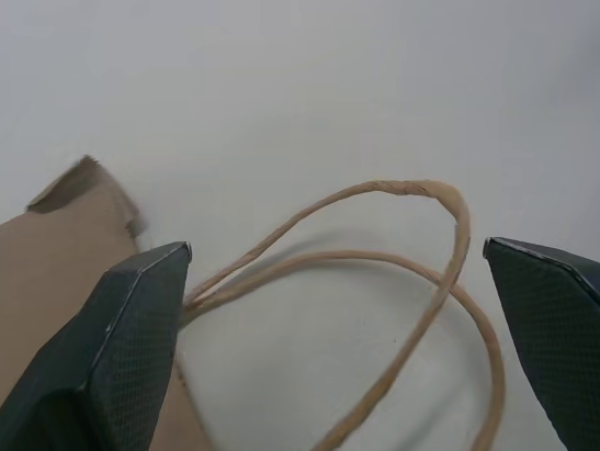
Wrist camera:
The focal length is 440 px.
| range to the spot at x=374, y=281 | 149 mm |
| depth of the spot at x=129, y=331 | 66 mm |
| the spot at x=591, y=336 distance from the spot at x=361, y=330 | 80 mm |
